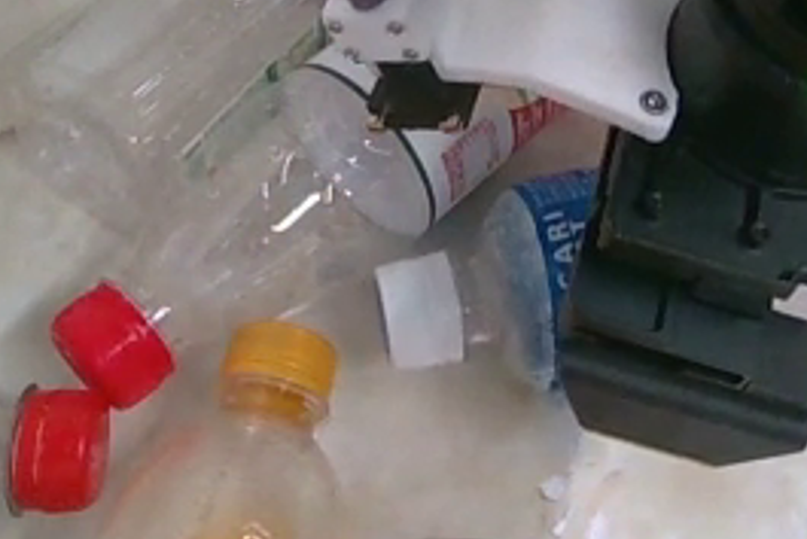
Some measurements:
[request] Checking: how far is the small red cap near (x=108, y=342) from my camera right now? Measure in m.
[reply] 0.31 meters
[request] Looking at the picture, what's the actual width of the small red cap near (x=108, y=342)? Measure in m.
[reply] 0.02 meters
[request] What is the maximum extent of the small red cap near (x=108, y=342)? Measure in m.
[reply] 0.03 meters
